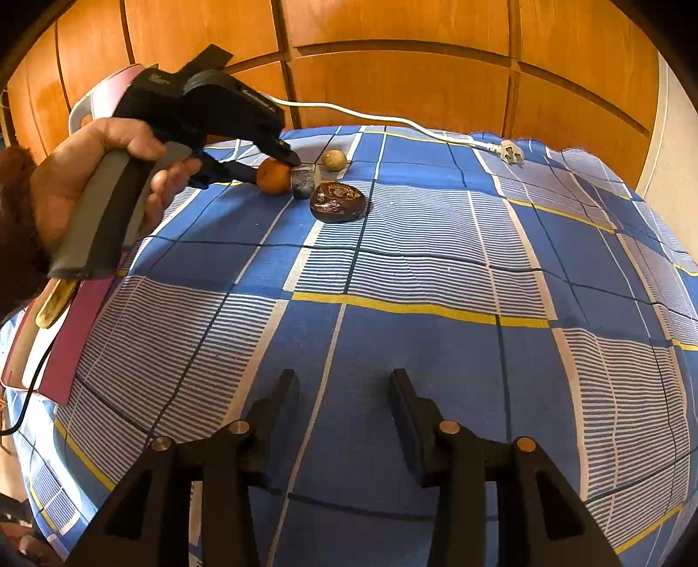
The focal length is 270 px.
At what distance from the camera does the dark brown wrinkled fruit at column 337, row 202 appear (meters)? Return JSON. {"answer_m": 0.197}
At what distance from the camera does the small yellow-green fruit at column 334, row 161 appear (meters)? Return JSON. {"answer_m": 0.261}
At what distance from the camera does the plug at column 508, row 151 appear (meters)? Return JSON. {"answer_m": 0.272}
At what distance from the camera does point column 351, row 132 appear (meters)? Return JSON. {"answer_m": 0.346}
